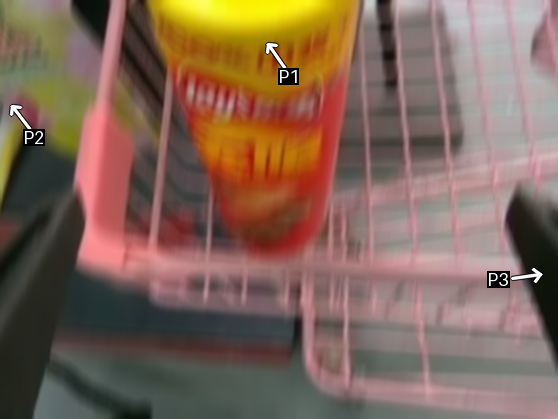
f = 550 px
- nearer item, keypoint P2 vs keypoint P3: Keypoint P3
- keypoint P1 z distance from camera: 15 cm
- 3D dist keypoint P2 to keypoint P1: 39 cm
